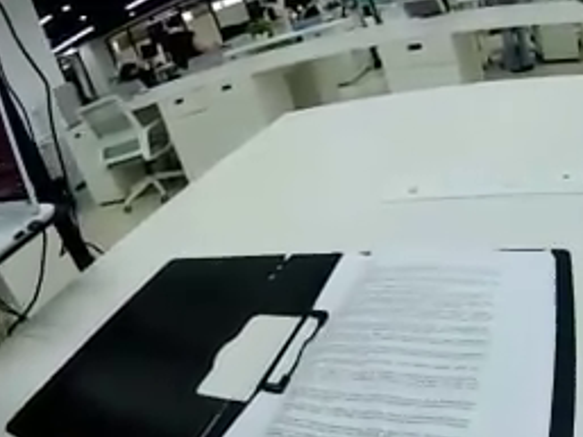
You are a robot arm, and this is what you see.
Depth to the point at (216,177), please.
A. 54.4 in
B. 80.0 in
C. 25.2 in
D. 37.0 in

D. 37.0 in

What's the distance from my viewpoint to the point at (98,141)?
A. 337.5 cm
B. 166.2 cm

A. 337.5 cm

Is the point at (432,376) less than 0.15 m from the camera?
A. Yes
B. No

B. No

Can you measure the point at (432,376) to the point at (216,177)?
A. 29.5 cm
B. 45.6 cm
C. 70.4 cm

C. 70.4 cm

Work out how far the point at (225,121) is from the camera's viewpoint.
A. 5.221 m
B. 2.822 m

B. 2.822 m

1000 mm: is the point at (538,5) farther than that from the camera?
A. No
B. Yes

B. Yes

